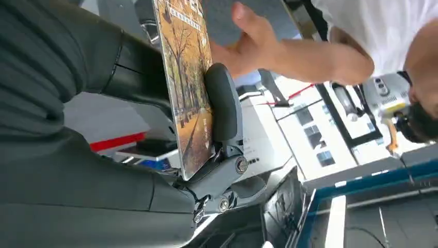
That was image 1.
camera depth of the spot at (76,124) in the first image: 3.07m
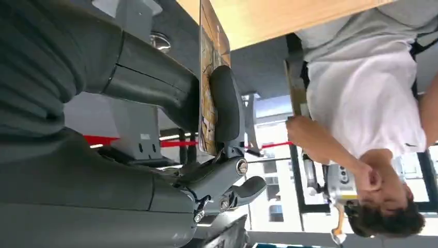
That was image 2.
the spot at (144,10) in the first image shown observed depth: 1.65m
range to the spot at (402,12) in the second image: 0.71m
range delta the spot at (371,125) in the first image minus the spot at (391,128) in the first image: 3.54m
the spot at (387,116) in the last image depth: 0.78m
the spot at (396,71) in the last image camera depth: 0.77m
